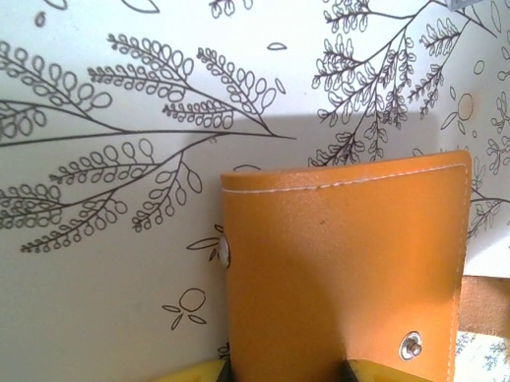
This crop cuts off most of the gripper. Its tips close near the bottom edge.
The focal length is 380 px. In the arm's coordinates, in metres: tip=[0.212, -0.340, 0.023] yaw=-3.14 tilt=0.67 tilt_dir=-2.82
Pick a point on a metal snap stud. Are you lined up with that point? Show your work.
Metal snap stud: pixel (411, 347)
Going straight down, the gripper lands at: (287, 377)
Gap right in the image ≈ 0.037 m
Gap up in the image ≈ -0.001 m
Image right, in the arm's axes = (cos(yaw), sin(yaw)) = (cos(-3.14), sin(-3.14)) = (-1.000, -0.002)
Image up, in the arm's axes = (-sin(yaw), cos(yaw)) = (0.002, -1.000)
Move = gap right × image right + gap up × image up = 0.037 × (-1.000, -0.002) + (-0.001) × (0.002, -1.000) = (-0.037, 0.001) m
Goal = tip + move = (0.212, -0.340) + (-0.037, 0.001) = (0.175, -0.339) m
Length of the move = √((-0.037)² + 0.001²) = 0.037 m
Lined up (within 0.02 m)? 0.037 ≥ 0.02, so no
